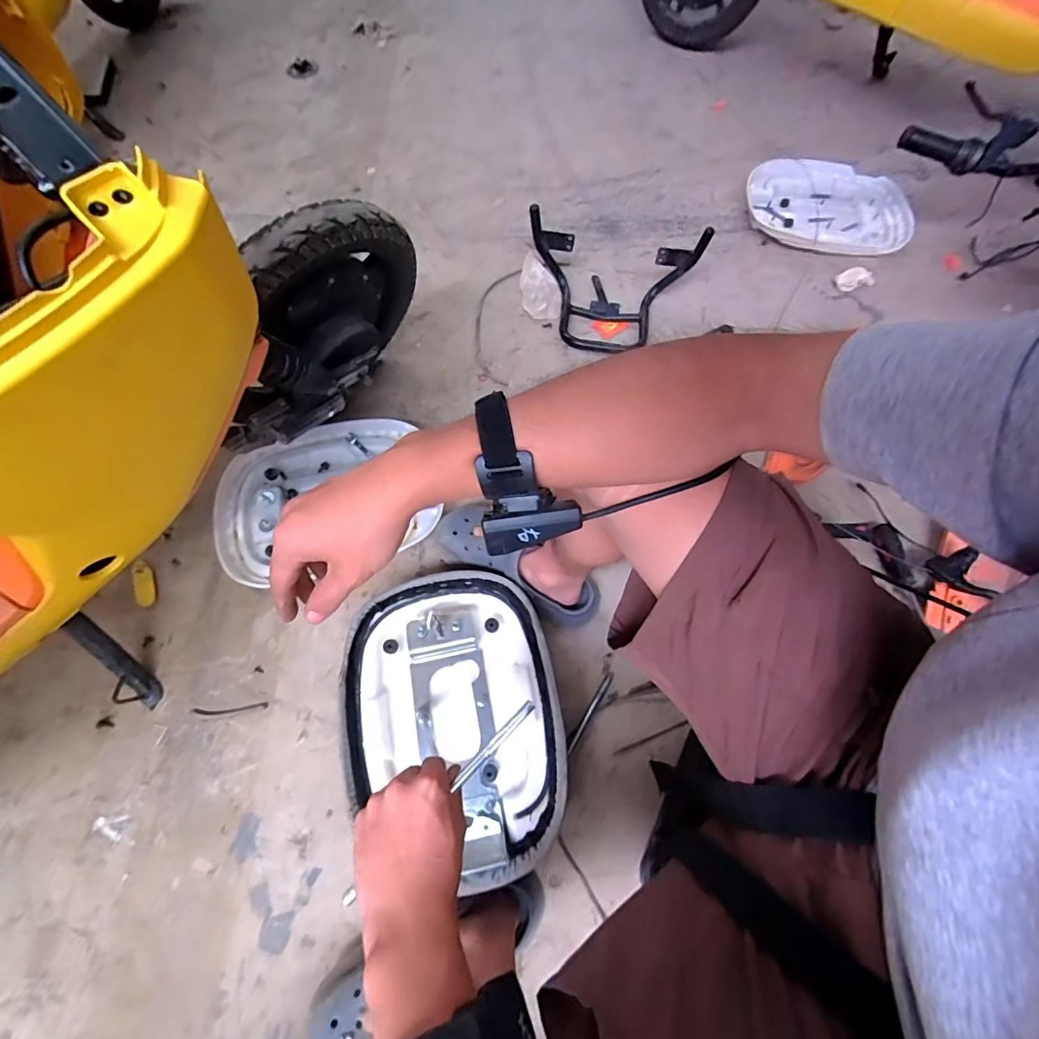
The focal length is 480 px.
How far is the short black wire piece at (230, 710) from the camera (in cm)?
69.2
